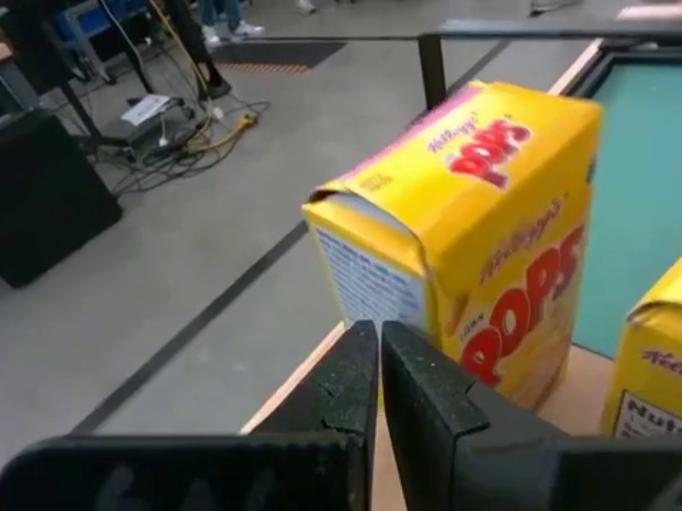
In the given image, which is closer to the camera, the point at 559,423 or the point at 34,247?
the point at 559,423

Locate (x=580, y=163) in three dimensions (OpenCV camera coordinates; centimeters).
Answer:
(6.0, -2.3, 11.5)

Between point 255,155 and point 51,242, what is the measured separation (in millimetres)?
1053

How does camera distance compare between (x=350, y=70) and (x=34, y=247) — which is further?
(x=350, y=70)

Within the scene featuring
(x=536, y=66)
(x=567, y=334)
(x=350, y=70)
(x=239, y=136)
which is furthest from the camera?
(x=350, y=70)

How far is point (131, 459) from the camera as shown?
0.035 meters

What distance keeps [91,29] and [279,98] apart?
1.980 meters

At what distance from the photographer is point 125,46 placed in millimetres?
2806

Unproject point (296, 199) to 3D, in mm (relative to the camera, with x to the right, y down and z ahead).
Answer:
(-197, -246, 2021)

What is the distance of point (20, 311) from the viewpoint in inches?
75.50

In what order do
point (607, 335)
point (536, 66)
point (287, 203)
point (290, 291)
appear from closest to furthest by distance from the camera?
point (607, 335) → point (290, 291) → point (287, 203) → point (536, 66)

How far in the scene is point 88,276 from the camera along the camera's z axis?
1990 mm

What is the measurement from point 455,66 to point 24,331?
2525mm

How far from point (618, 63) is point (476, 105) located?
43.1 centimetres

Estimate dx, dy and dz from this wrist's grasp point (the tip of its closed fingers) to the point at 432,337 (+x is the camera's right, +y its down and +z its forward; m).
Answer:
(0.011, -0.002, -0.007)

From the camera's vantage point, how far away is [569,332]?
0.165 metres

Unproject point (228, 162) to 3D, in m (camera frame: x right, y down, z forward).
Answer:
(-0.604, -0.496, 2.452)

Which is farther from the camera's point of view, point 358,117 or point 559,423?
point 358,117

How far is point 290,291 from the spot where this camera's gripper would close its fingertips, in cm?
148.6

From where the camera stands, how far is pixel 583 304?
26.5cm

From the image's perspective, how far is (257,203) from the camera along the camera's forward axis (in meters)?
2.072

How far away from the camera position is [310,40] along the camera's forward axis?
143.21 inches

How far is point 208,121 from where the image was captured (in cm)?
291.3

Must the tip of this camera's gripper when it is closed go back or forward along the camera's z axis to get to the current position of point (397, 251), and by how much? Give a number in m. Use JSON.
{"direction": "back", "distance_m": 0.017}

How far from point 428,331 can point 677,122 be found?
1.239 ft

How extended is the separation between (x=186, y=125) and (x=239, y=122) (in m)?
0.360

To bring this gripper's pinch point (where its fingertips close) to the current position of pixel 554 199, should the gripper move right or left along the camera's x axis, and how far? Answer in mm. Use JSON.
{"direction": "right", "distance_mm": 43}
